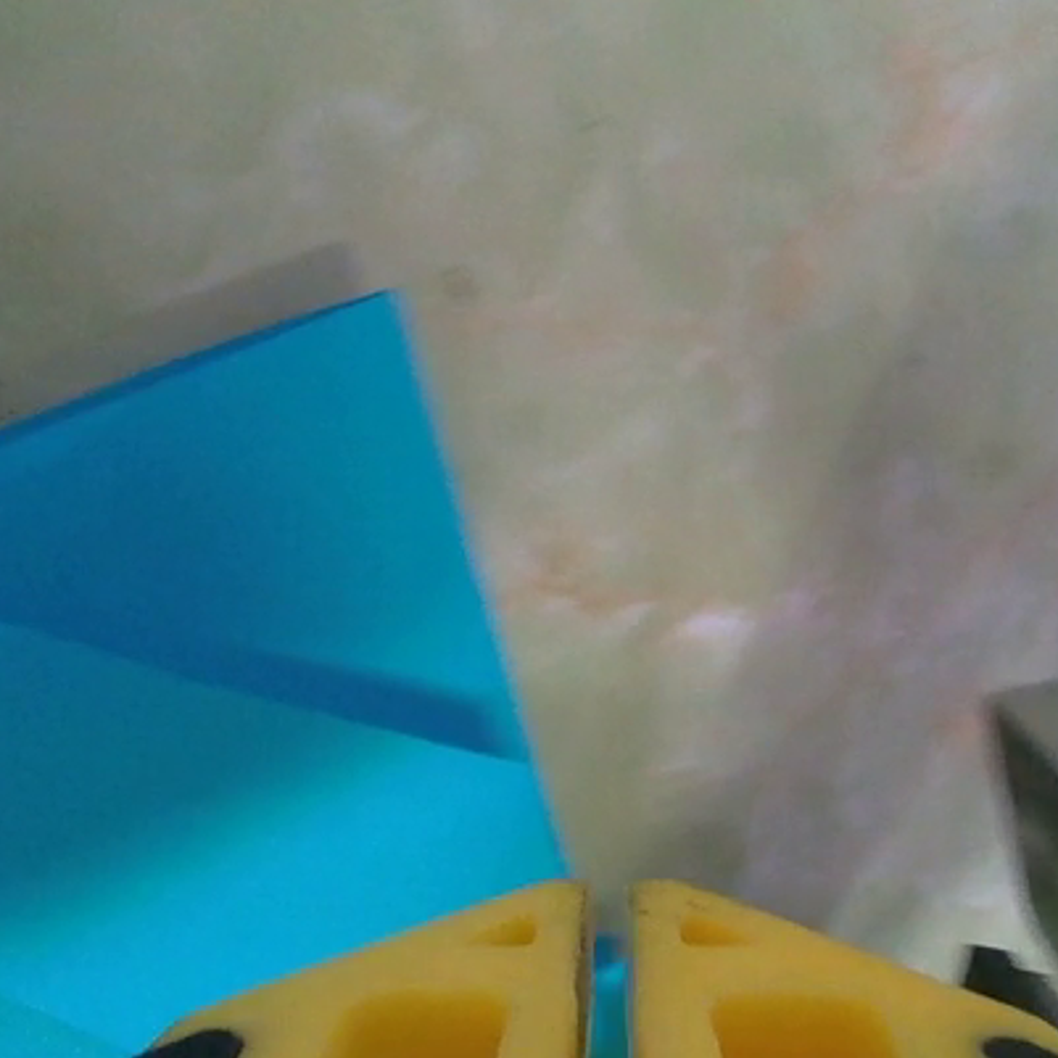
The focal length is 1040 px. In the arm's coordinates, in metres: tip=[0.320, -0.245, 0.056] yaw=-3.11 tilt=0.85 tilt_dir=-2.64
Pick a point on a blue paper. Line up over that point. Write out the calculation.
Blue paper: pixel (149, 700)
Where the gripper would land: (390, 759)
Gap right in the picture ≈ -0.027 m
Gap up in the picture ≈ 0.014 m
Picture right, in the arm's axes = (cos(yaw), sin(yaw)) = (cos(-3.11), sin(-3.11)) = (-1.000, -0.032)
Picture up, in the arm's axes = (-sin(yaw), cos(yaw)) = (0.032, -1.000)
Move = gap right · picture right + gap up · picture up = -0.027 · (-1.000, -0.032) + 0.014 · (0.032, -1.000) = (0.027, -0.013) m
New position = tip + move = (0.320, -0.245) + (0.027, -0.013) = (0.347, -0.258) m
Distance to move = √(0.027² + (-0.013)²) = 0.030 m
Lined up already (within 0.02 m)? 0.030 ≥ 0.02, so no
